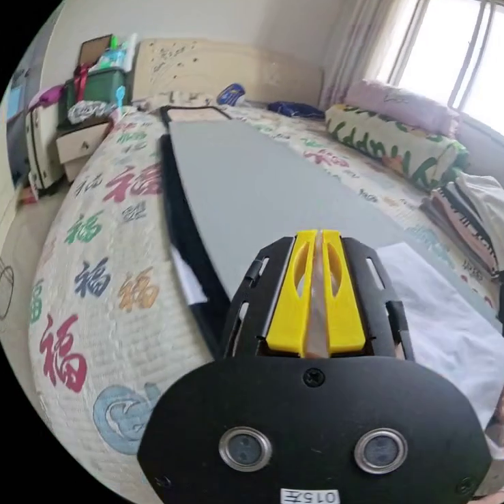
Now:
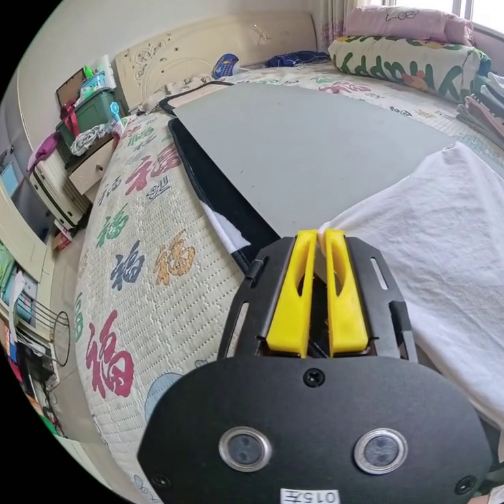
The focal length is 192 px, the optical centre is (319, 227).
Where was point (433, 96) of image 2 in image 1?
[405, 180]
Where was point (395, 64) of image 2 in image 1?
[379, 144]
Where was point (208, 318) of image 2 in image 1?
[161, 352]
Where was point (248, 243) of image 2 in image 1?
[206, 299]
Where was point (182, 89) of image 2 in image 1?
[185, 102]
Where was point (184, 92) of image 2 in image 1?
[186, 107]
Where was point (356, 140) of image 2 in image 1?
[318, 223]
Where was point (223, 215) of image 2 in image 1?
[188, 265]
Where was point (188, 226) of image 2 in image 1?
[156, 265]
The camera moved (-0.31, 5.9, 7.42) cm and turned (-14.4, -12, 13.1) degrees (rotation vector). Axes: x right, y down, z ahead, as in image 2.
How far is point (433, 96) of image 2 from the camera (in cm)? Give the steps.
Match in image 1: (405, 180)
Lens distortion: too large to triangulate
Depth by eye ≈ 96.7 cm
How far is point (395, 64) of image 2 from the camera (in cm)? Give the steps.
Match in image 1: (379, 144)
Lens distortion: too large to triangulate
Depth by eye ≈ 103.6 cm
